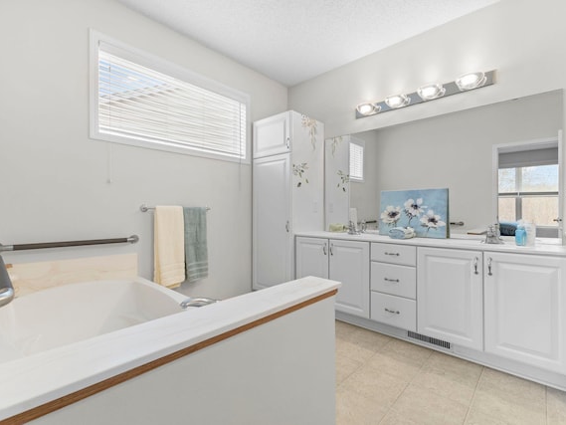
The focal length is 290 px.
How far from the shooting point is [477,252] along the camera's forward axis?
195cm

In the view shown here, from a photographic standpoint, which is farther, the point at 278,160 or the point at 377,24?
the point at 278,160

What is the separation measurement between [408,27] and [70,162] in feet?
9.89

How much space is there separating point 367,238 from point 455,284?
753 mm

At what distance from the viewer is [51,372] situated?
51 cm

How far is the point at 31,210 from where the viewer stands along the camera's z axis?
74.9 inches

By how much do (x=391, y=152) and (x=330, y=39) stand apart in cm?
125

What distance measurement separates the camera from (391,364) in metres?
2.02

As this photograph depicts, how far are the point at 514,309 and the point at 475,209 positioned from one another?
0.84m

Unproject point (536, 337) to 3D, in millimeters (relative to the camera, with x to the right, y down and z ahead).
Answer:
(1546, 763, 1726)

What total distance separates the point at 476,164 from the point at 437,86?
790mm

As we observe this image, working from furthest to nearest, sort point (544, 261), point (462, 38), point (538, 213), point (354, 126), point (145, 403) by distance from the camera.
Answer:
point (354, 126)
point (462, 38)
point (538, 213)
point (544, 261)
point (145, 403)

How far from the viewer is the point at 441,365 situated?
6.56 ft

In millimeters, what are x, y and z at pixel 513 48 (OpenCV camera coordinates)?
(1800, -1279, 2210)

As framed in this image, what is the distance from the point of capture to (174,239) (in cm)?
255

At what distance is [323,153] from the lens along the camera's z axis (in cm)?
343

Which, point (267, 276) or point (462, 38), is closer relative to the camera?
point (462, 38)

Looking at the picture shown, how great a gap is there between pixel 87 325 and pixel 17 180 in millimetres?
1041

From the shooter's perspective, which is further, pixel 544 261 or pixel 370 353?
pixel 370 353

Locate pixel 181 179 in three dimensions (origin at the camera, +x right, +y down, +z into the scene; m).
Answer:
(-0.96, -0.31, 2.72)

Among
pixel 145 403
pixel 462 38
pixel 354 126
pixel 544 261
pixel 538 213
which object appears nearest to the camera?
pixel 145 403

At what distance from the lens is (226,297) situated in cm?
315

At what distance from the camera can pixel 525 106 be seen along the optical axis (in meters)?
2.15
